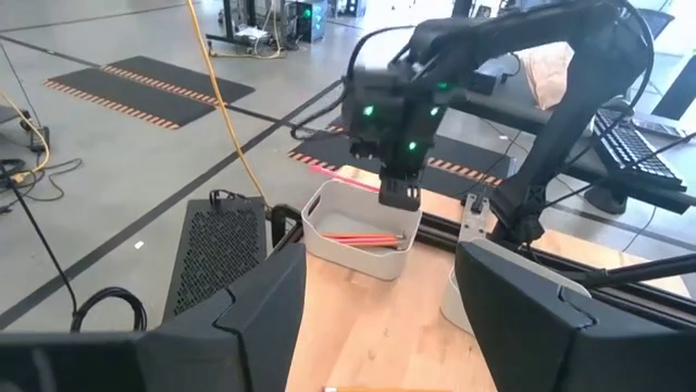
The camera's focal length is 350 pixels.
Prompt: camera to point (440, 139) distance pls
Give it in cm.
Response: 296 centimeters, roughly.

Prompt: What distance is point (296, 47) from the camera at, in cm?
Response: Somewhere near 459 centimeters.

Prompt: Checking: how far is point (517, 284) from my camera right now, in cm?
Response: That's 8 centimeters.

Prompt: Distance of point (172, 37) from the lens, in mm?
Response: Roughly 4205 millimeters.

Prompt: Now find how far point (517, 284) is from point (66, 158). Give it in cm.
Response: I get 278 centimeters.

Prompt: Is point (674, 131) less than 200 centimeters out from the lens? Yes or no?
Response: Yes

